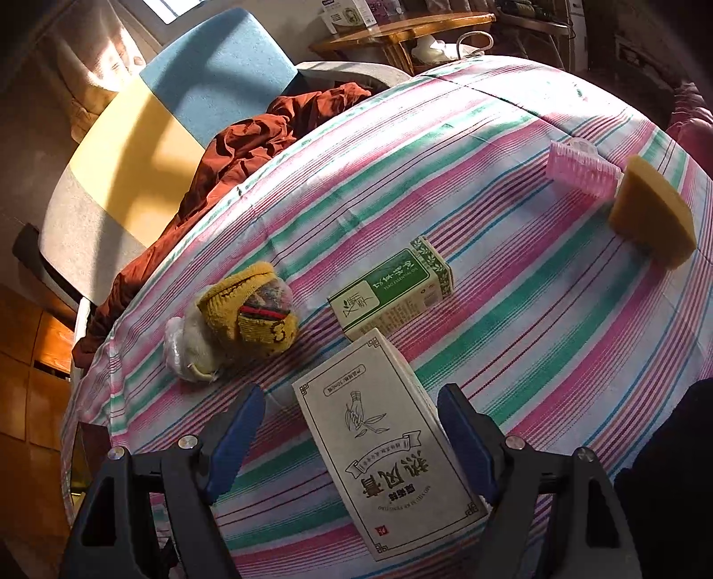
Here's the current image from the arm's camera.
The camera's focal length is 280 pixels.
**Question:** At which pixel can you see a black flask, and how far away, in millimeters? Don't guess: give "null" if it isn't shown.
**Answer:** null

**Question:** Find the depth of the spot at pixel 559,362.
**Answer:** 124 millimeters

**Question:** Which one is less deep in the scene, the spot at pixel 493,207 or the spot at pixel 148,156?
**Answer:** the spot at pixel 493,207

